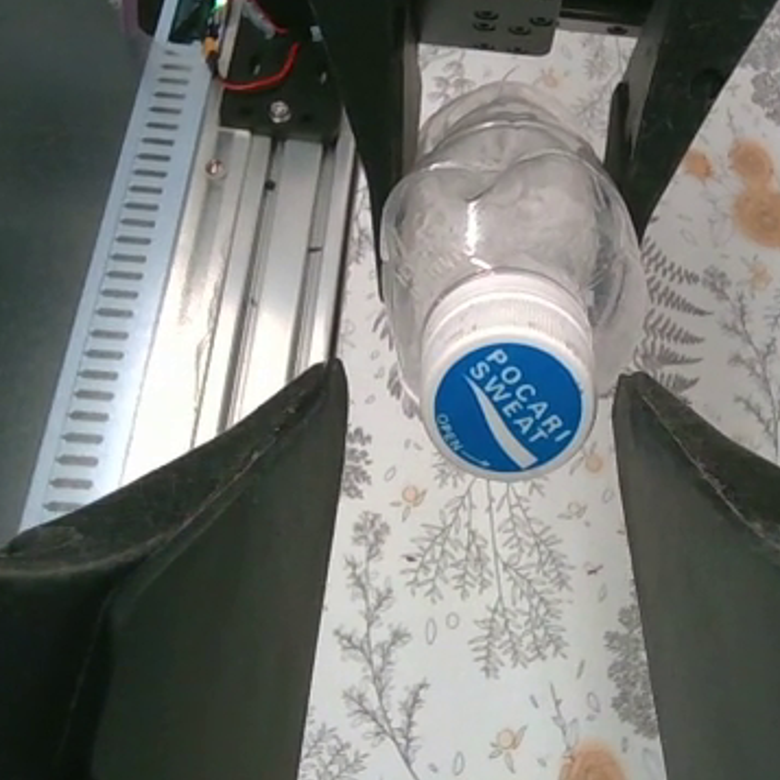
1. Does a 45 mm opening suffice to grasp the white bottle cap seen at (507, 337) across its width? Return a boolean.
true
